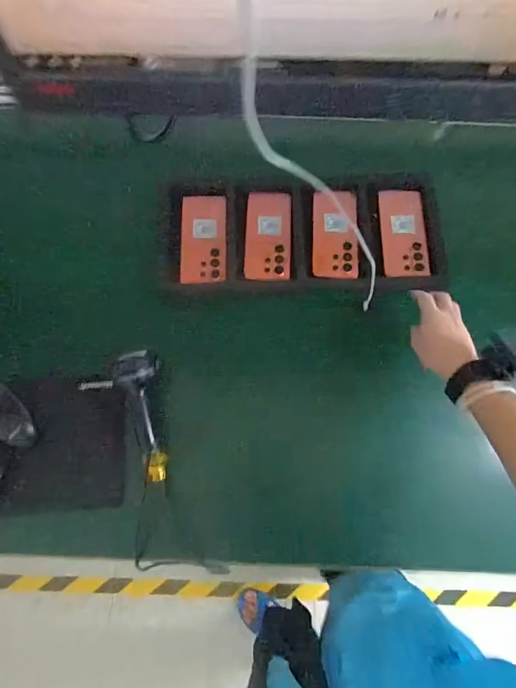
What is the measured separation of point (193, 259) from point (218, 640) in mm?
994

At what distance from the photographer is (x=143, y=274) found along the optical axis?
0.684m

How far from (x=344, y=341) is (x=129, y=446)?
15.77 inches

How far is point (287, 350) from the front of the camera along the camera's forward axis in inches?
28.36

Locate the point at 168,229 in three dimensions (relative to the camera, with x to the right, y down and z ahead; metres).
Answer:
(-0.149, -0.192, 0.686)

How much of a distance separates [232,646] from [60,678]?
0.507 m

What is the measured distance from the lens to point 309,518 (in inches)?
27.69

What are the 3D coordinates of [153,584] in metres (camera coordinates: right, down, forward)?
(-0.293, 0.676, 1.152)

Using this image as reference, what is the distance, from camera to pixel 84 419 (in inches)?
25.80

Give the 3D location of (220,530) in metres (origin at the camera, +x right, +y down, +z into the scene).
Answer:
(-0.065, 0.319, 0.704)

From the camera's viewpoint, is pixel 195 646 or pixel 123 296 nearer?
pixel 123 296

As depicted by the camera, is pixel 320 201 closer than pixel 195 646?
Yes

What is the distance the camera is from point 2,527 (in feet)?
1.916

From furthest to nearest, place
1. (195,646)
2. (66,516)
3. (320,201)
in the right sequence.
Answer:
(195,646), (320,201), (66,516)

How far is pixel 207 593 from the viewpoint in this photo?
3.735 ft

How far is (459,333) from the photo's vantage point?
54.0cm

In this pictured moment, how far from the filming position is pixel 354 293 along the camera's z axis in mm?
683

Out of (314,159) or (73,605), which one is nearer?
(314,159)

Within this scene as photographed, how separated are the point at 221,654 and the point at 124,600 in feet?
1.021

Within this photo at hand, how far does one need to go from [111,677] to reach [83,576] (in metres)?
0.272

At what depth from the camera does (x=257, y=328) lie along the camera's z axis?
0.713 meters

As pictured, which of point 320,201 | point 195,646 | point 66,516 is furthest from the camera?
point 195,646

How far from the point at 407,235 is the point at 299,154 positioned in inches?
9.01
